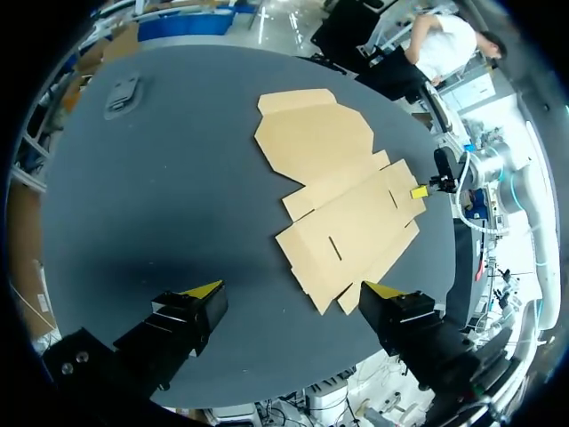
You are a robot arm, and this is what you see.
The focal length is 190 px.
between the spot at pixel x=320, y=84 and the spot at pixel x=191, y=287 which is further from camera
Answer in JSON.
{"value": "spot at pixel x=320, y=84"}

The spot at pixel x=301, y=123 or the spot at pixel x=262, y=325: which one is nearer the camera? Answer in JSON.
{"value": "spot at pixel x=262, y=325"}

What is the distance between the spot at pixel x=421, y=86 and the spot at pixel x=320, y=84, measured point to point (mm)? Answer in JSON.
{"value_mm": 1354}

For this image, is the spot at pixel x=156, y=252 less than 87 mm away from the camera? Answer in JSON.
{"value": false}

